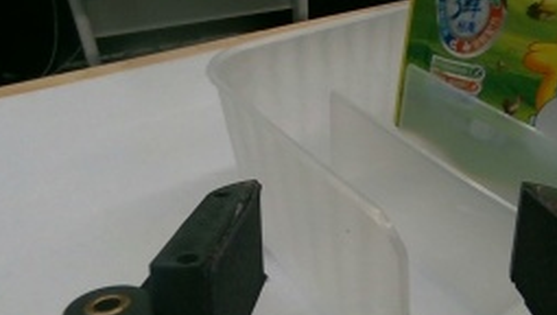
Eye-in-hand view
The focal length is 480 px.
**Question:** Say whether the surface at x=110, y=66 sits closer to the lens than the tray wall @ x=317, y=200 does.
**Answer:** No

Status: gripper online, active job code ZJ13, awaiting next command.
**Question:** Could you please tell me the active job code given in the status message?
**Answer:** The active job code is ZJ13.

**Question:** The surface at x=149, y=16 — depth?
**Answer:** ~168.3 centimeters

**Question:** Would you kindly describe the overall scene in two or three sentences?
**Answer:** A translucent white plastic container with a divider sits on a white surface, with a colourful, mostly green printed item inside it. Two dark gripper jaws reach in from the lower part of the view. The background beyond the edge of the surface is dark.

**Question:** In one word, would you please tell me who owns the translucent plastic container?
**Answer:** Unknown

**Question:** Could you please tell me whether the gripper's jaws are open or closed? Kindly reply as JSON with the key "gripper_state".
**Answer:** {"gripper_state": "open"}

